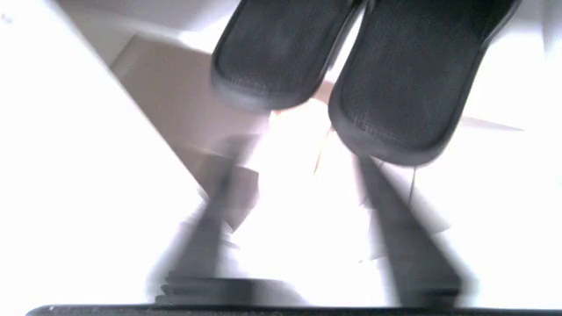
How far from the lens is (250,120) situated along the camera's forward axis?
1.519 ft

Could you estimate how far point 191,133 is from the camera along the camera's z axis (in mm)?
445
